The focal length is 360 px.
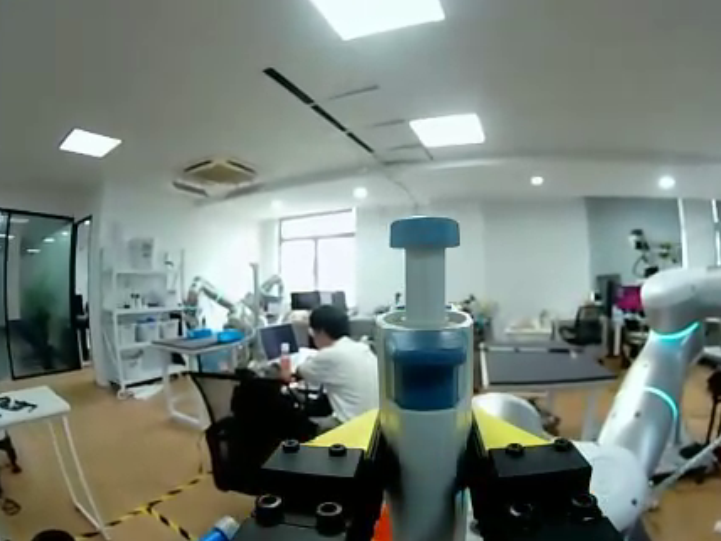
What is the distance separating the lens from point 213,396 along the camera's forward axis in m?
1.322

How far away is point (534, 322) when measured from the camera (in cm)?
346.2

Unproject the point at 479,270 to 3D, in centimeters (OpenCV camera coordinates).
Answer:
(172.4, -0.2, 501.5)

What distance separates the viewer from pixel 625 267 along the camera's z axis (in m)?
4.230

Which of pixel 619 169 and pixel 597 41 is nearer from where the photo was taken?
pixel 597 41

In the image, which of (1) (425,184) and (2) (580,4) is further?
(1) (425,184)

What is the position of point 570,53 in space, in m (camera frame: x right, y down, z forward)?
(1.222, -1.377, 1.627)

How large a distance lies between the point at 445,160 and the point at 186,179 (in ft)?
10.573

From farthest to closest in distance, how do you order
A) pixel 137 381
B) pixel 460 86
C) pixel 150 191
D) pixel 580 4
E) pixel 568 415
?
pixel 150 191 > pixel 137 381 > pixel 568 415 > pixel 460 86 > pixel 580 4

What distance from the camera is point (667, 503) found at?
1.057 metres

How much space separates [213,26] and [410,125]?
189.2cm

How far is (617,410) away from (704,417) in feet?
10.195

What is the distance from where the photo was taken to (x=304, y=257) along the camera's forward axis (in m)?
6.183

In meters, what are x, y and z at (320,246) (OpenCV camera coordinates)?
(-0.679, -0.399, 6.084)

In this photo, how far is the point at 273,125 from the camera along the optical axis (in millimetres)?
2940

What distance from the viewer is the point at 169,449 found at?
7.567 ft

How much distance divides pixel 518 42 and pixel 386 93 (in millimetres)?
1055

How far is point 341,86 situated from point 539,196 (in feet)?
12.107

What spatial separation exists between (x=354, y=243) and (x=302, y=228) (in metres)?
1.061

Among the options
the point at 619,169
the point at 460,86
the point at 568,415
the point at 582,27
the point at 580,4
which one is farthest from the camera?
the point at 619,169

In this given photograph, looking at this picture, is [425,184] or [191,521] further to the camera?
[425,184]

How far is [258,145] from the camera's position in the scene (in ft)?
11.017

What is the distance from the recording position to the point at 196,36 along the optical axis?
1605mm
